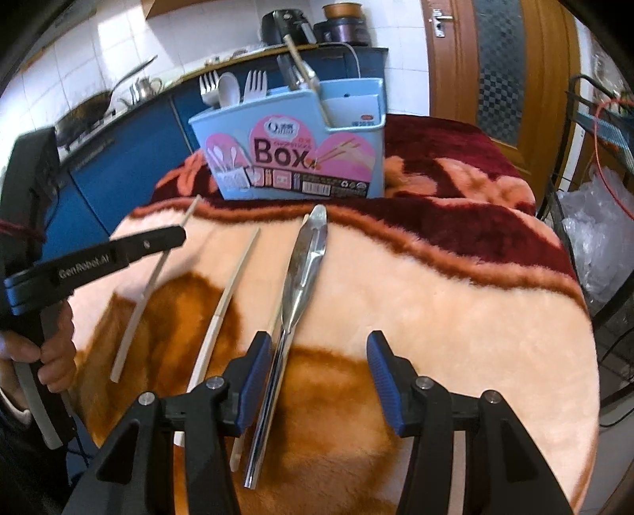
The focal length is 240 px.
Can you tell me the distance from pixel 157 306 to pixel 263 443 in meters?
0.145

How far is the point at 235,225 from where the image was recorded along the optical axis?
0.710ft

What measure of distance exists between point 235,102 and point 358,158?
0.156 metres

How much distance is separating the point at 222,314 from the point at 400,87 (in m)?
1.608

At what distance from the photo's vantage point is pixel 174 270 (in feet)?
0.640

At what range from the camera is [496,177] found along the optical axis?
0.208 meters

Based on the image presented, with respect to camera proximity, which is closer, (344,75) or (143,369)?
(143,369)

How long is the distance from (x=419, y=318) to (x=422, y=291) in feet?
0.062

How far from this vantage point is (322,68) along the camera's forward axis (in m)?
0.799

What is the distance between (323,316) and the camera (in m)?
0.143

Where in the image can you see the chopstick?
(152, 277)

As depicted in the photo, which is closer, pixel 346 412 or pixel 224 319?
pixel 346 412

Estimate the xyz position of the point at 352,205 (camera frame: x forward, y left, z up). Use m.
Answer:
(0.206, -0.030, 0.061)

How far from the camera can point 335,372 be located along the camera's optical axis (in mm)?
120

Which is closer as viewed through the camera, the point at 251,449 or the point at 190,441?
the point at 190,441

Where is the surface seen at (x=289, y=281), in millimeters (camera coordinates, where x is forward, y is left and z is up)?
(161, 19, -4)

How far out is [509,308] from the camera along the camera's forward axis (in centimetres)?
12.0

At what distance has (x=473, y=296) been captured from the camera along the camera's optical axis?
0.131 metres
